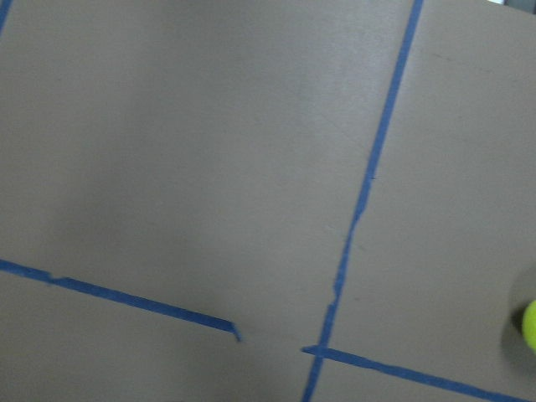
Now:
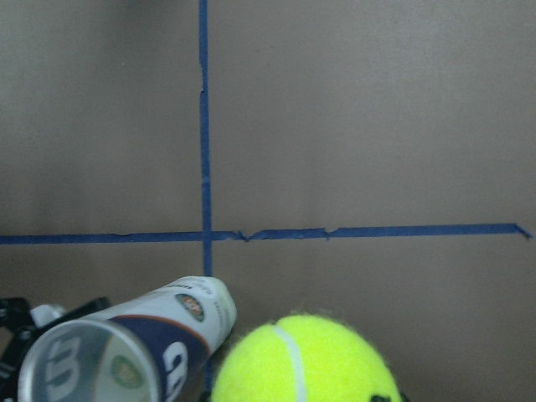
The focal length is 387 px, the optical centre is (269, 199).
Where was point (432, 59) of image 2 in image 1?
[220, 136]
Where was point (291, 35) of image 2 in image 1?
[91, 56]
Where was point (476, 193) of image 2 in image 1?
[212, 283]
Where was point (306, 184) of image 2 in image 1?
[49, 220]
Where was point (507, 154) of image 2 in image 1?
[253, 254]
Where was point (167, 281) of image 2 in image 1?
out of view
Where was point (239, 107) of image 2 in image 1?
[8, 113]
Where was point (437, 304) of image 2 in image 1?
[136, 380]
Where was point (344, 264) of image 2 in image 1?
[59, 315]
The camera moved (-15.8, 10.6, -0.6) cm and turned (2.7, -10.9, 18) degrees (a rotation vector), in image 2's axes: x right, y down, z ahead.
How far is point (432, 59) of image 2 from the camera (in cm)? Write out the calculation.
Same point in image 1: (220, 136)
Lens distortion: small
Corrected for the turn = (220, 136) rotated by (-2.7, 10.9, -18) degrees = (279, 161)
Shift in x = 279 - 432 = -153 px
Pixels from centre = 279 - 269 = 10 px
Depth = (focal length * move right - pixels from centre * move ahead) / shift = (387 * (-15.8) - 10 * (-0.6)) / (-153) = (-6114.6 - (-6)) / (-153) = -6108.6 / (-153) = 39.9 cm
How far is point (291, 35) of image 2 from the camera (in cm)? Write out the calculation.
Same point in image 1: (91, 56)
Lens distortion: small
Corrected for the turn = (91, 56) rotated by (-2.7, 10.9, -18) degrees = (146, 131)
Shift in x = 146 - 291 = -145 px
Pixels from centre = 146 - 269 = -123 px
Depth = (focal length * move right - pixels from centre * move ahead) / shift = (387 * (-15.8) - (-123) * (-0.6)) / (-145) = (-6114.6 - 73.8) / (-145) = -6188.4 / (-145) = 42.7 cm
